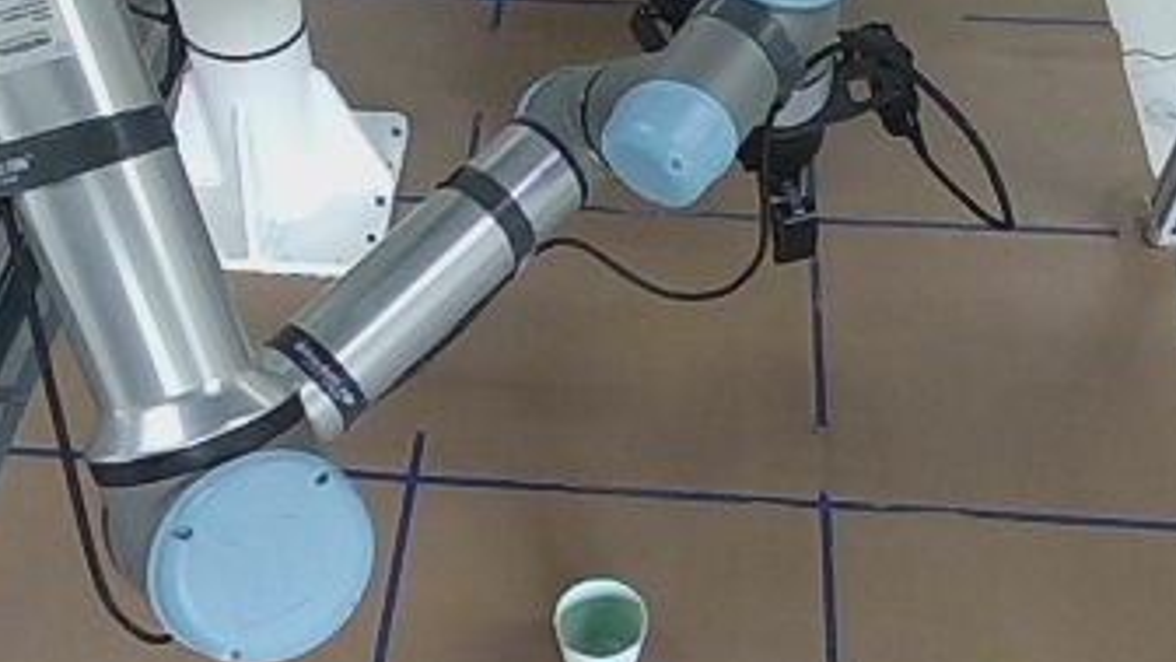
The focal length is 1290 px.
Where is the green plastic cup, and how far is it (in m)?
(600, 621), 1.125 m
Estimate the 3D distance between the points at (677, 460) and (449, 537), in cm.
23.6
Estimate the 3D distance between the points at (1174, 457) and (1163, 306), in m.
0.214
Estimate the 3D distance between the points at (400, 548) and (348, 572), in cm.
52.3
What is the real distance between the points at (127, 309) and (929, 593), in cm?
79.1
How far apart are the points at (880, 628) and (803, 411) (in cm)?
25.5
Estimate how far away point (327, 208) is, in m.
1.452
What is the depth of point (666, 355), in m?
1.353
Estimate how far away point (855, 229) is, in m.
1.459
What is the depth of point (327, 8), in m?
1.699
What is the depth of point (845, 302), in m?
1.390
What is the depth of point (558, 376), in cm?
133.8
